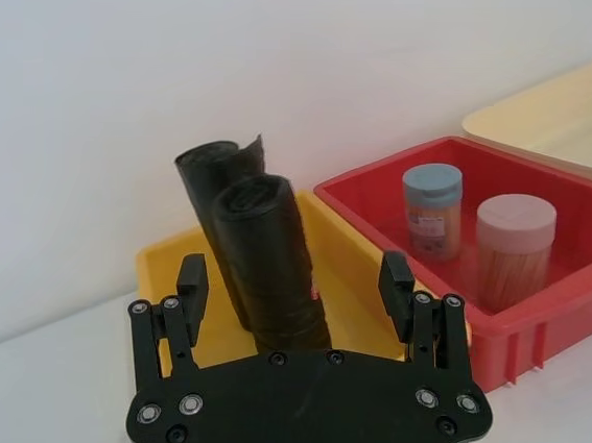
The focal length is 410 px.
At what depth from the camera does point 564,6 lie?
1.901 ft

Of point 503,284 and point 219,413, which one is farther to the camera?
point 503,284

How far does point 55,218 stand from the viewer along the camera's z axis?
390 millimetres

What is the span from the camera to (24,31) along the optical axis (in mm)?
315

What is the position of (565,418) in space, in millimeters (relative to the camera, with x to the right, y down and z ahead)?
(165, 121, 251)

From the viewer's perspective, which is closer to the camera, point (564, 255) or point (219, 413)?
point (219, 413)

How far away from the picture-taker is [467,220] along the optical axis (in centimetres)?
44.9

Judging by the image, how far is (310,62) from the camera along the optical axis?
429 mm

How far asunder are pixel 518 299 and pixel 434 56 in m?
0.330

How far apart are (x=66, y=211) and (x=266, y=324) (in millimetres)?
260

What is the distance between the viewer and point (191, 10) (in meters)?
0.358

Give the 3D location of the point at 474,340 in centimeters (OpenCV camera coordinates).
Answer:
(10.8, 7.2, 24.9)

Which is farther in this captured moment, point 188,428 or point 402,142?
point 402,142

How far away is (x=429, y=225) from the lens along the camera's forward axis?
376 mm

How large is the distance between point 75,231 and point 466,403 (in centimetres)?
39.9

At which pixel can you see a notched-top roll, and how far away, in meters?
[212,181], 0.291 meters

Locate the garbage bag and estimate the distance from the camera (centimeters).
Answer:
(270, 255), 22.2 centimeters

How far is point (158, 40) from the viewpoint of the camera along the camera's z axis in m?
0.353

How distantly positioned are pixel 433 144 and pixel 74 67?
1.232 ft
